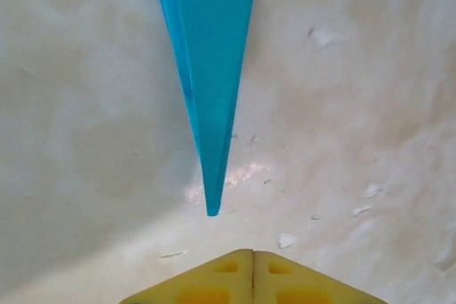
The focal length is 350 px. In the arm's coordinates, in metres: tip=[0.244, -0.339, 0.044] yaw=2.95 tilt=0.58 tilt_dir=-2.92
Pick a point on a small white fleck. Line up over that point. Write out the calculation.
Small white fleck: at (285, 240)
Going straight down, the gripper lands at: (206, 223)
Offset right in the image ~ 0.033 m
Offset up in the image ~ -0.015 m
Image right, in the arm's axes = (cos(yaw), sin(yaw)) = (cos(2.95), sin(2.95)) = (-0.982, 0.190)
Image up, in the arm's axes = (-sin(yaw), cos(yaw)) = (-0.190, -0.982)
Move = offset right * image right + offset up * image up = 0.033 * (-0.982, 0.190) + (-0.015) * (-0.190, -0.982) = (-0.030, 0.021) m
Target = tip + move = (0.244, -0.339) + (-0.030, 0.021) = (0.214, -0.318) m
Length of the move = sqrt((-0.030)**2 + 0.021**2) = 0.037 m
Lined up to begin with (within 0.02 m)? 0.037 >= 0.02, so no
